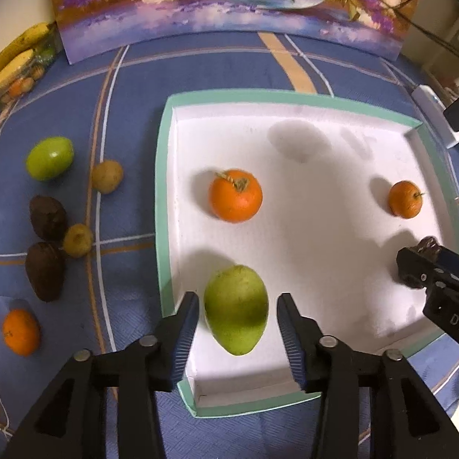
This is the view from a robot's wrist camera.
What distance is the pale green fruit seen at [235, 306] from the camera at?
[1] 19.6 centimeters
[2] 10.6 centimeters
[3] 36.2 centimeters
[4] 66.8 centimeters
[2]
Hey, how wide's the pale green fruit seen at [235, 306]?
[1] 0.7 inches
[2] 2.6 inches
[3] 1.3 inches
[3]
